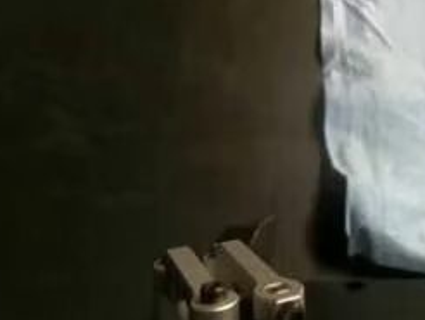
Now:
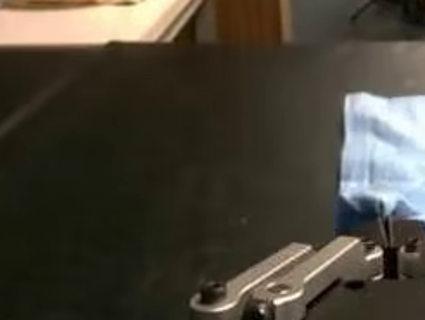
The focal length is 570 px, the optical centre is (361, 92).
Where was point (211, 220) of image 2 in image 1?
[230, 24]
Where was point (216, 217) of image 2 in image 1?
[235, 22]
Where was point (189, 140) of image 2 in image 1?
out of view
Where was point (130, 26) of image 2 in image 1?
out of view
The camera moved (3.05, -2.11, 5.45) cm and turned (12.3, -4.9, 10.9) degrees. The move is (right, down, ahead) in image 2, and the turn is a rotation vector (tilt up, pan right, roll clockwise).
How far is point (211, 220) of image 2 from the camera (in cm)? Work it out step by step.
In image 1: (230, 24)
Lens distortion: small
Corrected for the turn = (230, 24) rotated by (-12.3, 4.9, -10.9) degrees = (281, 167)
Parallax in x = 281 - 211 = 70 px
Pixels from centre = 281 - 361 = -80 px
Depth = (focal length · move right - pixels from centre · move ahead) / parallax = (570 · 3.05 - (-80) · 5.45) / 70 = (1738.5 - (-436)) / 70 = 2174.5 / 70 = 31.1 cm
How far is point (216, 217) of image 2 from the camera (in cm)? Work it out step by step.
In image 1: (235, 22)
Lens distortion: small
Corrected for the turn = (235, 22) rotated by (-12.3, 4.9, -10.9) degrees = (286, 165)
Parallax in x = 286 - 216 = 70 px
Pixels from centre = 286 - 361 = -75 px
Depth = (focal length · move right - pixels from centre · move ahead) / parallax = (570 · 3.05 - (-75) · 5.45) / 70 = (1738.5 - (-408.75)) / 70 = 2147.25 / 70 = 30.7 cm
